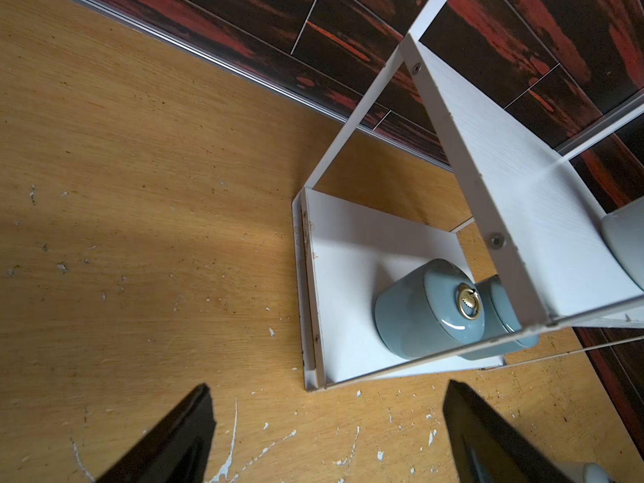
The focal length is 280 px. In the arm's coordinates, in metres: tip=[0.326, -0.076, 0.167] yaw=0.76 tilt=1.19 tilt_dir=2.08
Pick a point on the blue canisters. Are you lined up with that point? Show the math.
Blue canisters: at (413, 320)
Where the gripper would land, going straight down: (213, 431)
Gap right in the picture ~ 0.130 m
Gap up in the picture ~ 0.075 m
Picture right, in the arm's axes = (cos(yaw), sin(yaw)) = (cos(0.76), sin(0.76)) = (0.725, 0.689)
Picture up, in the arm's axes = (-sin(yaw), cos(yaw)) = (-0.689, 0.725)
Move = gap right * picture right + gap up * picture up = 0.130 * (0.725, 0.689) + 0.075 * (-0.689, 0.725) = (0.043, 0.144) m
Goal = tip + move = (0.326, -0.076) + (0.043, 0.144) = (0.369, 0.068) m
Distance to move = sqrt(0.043**2 + 0.144**2) = 0.150 m
Lined up (within 0.02 m)? 0.150 >= 0.02, so no
